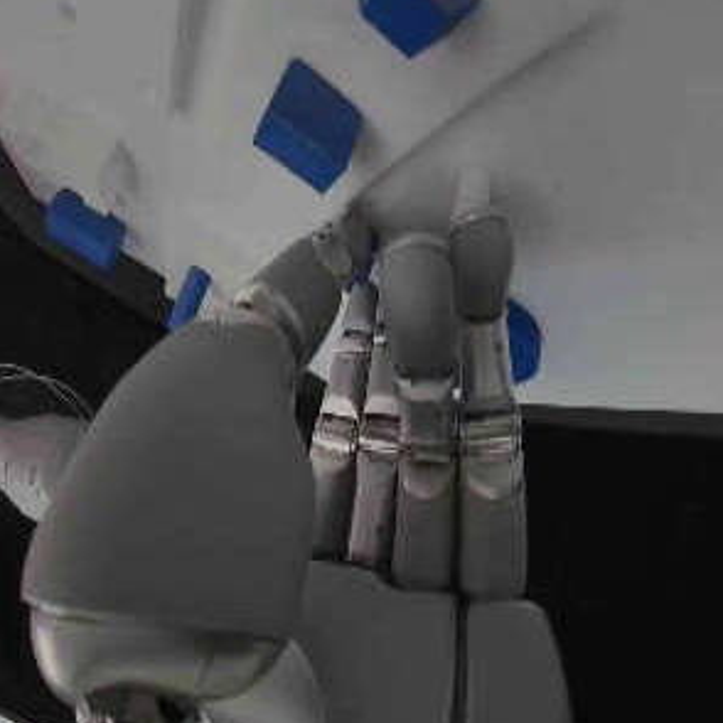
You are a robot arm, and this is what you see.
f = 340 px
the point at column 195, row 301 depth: 179 millimeters
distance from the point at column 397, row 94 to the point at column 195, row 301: 157 millimeters
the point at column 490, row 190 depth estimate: 92 millimeters
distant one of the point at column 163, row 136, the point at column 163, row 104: the point at column 163, row 136
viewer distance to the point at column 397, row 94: 67 millimeters
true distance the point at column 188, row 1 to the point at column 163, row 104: 37 millimeters
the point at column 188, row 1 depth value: 54 millimeters
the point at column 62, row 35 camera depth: 59 millimeters
